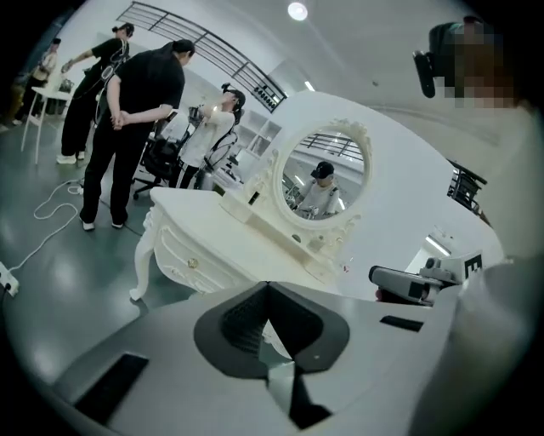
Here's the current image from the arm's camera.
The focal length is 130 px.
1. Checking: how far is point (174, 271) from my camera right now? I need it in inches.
14.5 inches
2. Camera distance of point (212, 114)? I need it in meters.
0.813 meters
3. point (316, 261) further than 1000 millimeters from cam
no
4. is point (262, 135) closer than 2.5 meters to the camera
yes
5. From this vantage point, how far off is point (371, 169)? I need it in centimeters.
59.2 centimeters
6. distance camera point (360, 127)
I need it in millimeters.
540 millimeters
